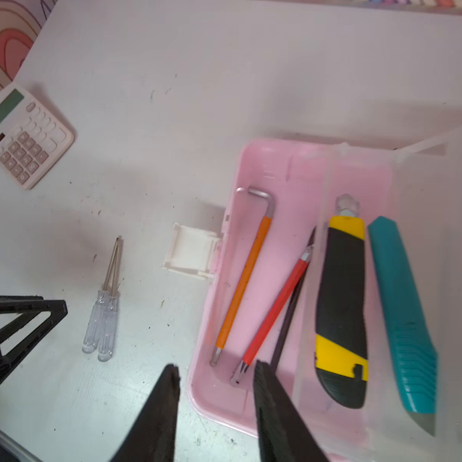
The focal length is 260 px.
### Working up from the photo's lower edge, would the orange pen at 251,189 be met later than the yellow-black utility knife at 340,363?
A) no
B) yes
B

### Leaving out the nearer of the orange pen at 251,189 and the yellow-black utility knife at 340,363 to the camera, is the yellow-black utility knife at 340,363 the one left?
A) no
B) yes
A

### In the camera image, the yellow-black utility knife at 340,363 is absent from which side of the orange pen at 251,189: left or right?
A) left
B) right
A

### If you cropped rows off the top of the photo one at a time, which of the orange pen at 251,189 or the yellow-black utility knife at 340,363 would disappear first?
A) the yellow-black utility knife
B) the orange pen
B

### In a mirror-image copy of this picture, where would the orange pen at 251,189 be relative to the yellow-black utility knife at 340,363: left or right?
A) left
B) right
B

